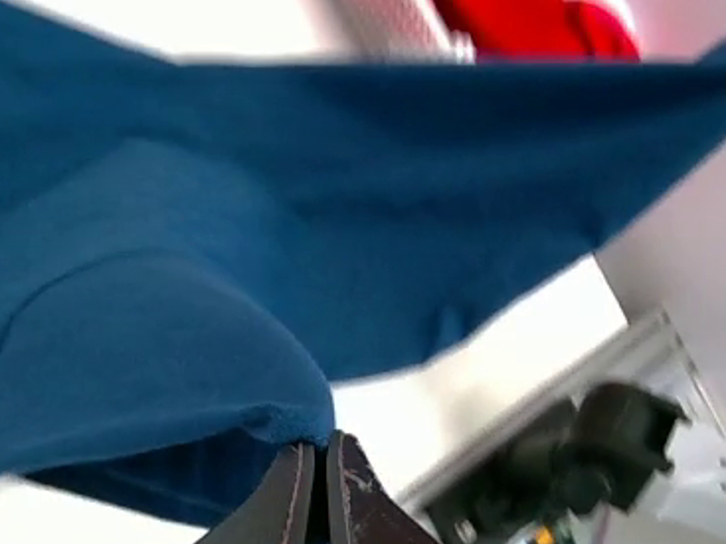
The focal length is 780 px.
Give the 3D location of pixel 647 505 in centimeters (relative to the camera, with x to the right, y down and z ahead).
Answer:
(20.0, 16.4, 53.8)

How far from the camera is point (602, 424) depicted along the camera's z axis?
0.559 meters

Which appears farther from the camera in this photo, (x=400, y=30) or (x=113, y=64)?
(x=400, y=30)

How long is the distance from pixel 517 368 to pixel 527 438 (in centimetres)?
6.8

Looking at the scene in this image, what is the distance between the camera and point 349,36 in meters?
0.739

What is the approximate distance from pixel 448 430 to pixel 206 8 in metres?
0.399

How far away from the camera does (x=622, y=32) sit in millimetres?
759

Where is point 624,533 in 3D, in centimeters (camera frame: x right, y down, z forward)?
(24.5, 24.5, 71.4)

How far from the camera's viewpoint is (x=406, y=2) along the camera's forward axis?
665 mm

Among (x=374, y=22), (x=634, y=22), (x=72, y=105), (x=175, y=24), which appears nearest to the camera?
(x=72, y=105)

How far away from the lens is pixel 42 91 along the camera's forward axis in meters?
0.526

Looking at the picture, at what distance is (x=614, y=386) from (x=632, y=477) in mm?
78

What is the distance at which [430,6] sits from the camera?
2.134 ft

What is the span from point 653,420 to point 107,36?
1.572ft

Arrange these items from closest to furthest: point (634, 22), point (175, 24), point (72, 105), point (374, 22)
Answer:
point (72, 105), point (175, 24), point (374, 22), point (634, 22)

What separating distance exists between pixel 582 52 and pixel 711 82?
0.318 m

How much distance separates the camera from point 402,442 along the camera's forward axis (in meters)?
0.610

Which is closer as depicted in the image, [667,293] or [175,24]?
[175,24]

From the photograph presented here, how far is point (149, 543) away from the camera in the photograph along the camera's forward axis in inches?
18.52

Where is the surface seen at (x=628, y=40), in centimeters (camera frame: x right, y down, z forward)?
(24.9, -21.6, 76.6)

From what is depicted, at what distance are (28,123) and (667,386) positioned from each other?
2.180ft

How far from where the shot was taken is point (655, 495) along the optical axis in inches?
20.92

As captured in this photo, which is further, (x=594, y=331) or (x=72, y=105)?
(x=594, y=331)
